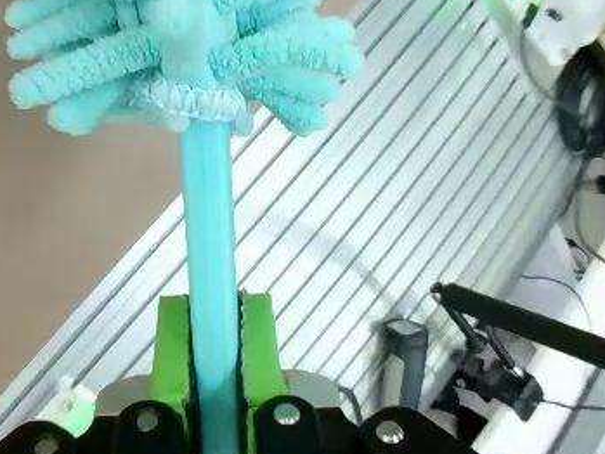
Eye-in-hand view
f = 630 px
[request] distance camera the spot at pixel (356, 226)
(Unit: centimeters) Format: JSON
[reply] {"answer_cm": 65.0}
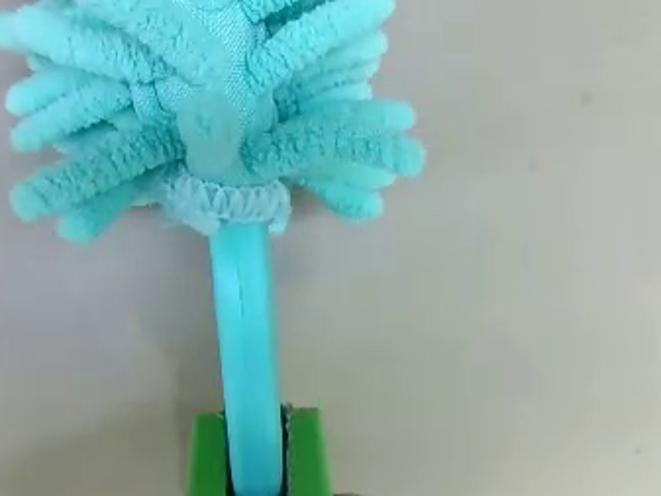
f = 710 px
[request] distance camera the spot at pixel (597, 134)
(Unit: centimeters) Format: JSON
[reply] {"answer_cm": 19.7}
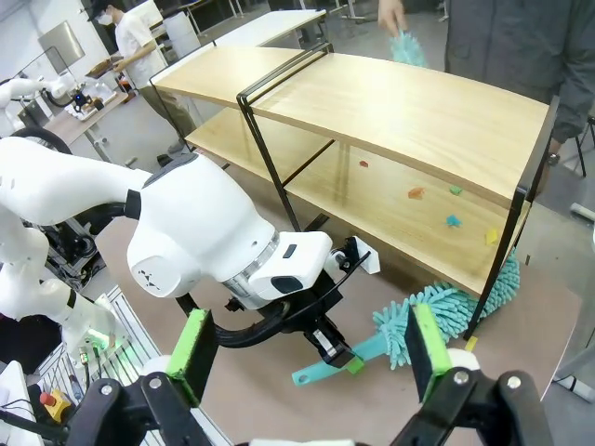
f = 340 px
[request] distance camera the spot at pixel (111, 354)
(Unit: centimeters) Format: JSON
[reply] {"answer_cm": 82.3}
